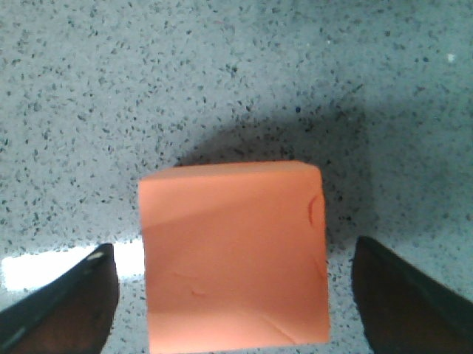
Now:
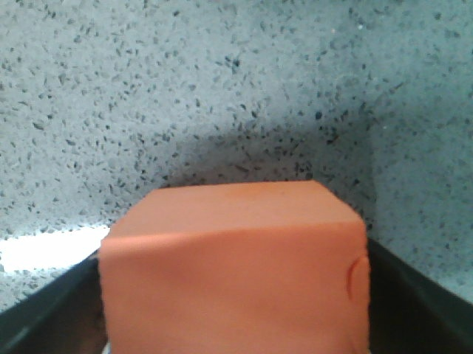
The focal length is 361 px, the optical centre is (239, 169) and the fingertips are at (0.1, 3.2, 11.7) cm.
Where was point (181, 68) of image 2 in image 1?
[192, 73]
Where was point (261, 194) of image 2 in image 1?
[252, 165]
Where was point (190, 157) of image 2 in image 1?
[198, 142]
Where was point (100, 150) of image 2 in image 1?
[128, 137]
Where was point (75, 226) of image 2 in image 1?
[106, 198]
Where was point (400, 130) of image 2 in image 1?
[361, 121]
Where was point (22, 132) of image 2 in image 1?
[69, 122]
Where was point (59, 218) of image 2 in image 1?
[94, 191]
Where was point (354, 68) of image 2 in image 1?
[324, 73]
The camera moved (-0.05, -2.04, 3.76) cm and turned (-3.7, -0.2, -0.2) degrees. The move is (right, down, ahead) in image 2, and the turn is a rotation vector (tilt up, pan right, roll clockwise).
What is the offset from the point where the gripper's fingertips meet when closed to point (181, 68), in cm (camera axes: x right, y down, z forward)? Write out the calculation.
Match in image 1: (192, 73)
Lens distortion: small
Without the rotation = (192, 73) rotated by (3.7, 0.2, 0.2) degrees = (193, 47)
Shift in y = 47 - 68 = -21 px
Pixels from centre = 47 - 169 = -122 px
Depth = (focal length * move down - pixels from centre * move ahead) / shift = (361 * (-2.04) - (-122) * 3.76) / (-21) = (-736.44 - (-458.72)) / (-21) = -277.72 / (-21) = 13.2 cm
Right of the camera = (x - centre x) * depth / focal length = (181 - 239) * 13.2 / 361 = -2.1 cm
Down from the camera = (y - centre y) * depth / focal length = (68 - 169) * 13.2 / 361 = -3.7 cm
From the fingertips = (right, down, depth) - fingertips = (-2.1, -3.7, 13.2) - (0.1, 3.2, 11.7) = (-2.2, -6.9, 1.5) cm
Is that point where the fingertips would close? no
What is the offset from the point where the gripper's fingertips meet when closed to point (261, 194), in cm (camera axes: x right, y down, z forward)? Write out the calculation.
Match in image 1: (252, 165)
Lens distortion: small
Without the rotation = (252, 165) rotated by (3.7, 0.2, 0.2) degrees = (253, 142)
Shift in y = 142 - 194 = -52 px
Pixels from centre = 142 - 169 = -27 px
Depth = (focal length * move down - pixels from centre * move ahead) / shift = (361 * (-2.04) - (-27) * 3.76) / (-52) = (-736.44 - (-101.52)) / (-52) = -634.92 / (-52) = 12.2 cm
Right of the camera = (x - centre x) * depth / focal length = (261 - 239) * 12.2 / 361 = 0.7 cm
Down from the camera = (y - centre y) * depth / focal length = (194 - 169) * 12.2 / 361 = 0.8 cm
From the fingertips = (right, down, depth) - fingertips = (0.7, 0.8, 12.2) - (0.1, 3.2, 11.7) = (0.6, -2.4, 0.5) cm
Is that point where the fingertips would close? no
